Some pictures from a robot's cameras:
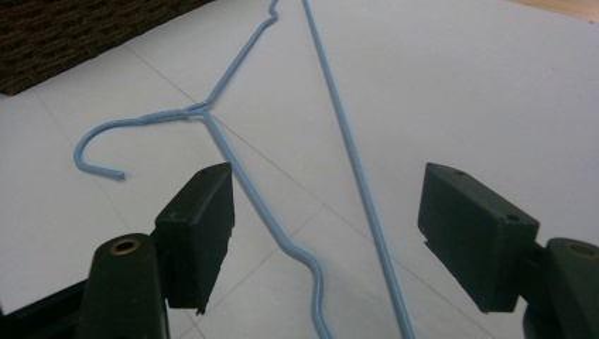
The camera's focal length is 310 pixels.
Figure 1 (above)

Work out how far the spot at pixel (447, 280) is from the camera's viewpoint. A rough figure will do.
around 0.15 metres
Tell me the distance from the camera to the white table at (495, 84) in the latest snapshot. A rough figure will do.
around 0.23 metres
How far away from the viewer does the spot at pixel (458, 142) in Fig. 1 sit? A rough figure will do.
around 0.20 metres
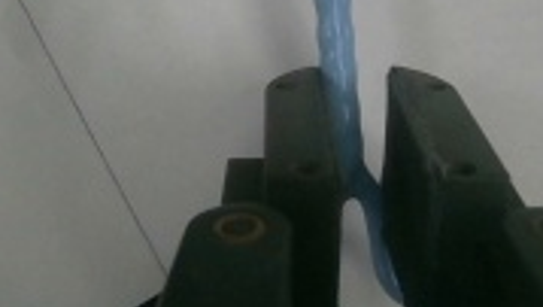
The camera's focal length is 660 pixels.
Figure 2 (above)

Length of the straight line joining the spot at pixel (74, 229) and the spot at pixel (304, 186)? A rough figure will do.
around 0.07 metres
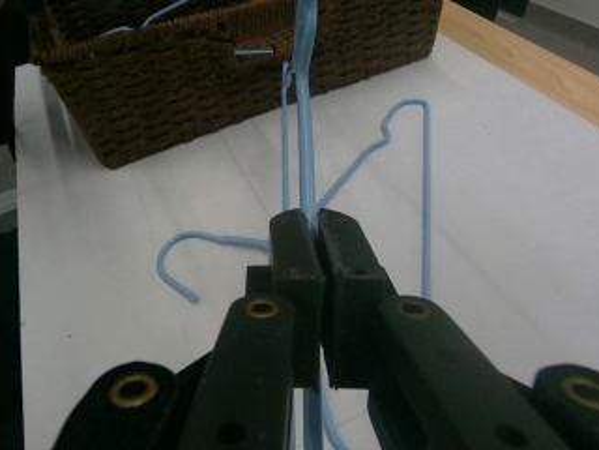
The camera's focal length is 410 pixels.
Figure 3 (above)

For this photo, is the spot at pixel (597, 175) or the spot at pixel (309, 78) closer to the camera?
the spot at pixel (597, 175)
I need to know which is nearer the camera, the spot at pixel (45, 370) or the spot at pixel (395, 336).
the spot at pixel (395, 336)
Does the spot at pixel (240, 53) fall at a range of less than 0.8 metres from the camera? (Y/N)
Y
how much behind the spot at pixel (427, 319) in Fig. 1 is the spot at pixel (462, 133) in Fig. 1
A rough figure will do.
around 0.07 metres
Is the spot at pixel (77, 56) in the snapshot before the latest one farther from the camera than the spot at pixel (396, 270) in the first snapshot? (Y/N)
N
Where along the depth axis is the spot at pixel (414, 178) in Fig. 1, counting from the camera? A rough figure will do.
around 0.19 metres
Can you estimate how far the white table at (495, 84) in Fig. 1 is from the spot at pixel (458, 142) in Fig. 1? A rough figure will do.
around 0.07 metres
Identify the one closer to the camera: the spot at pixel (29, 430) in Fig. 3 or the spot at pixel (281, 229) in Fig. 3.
the spot at pixel (281, 229) in Fig. 3
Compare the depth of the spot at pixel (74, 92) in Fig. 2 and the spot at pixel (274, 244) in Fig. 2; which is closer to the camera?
the spot at pixel (274, 244) in Fig. 2
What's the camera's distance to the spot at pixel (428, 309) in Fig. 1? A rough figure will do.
around 0.14 metres
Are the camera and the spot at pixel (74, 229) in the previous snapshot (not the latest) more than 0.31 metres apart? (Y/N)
N
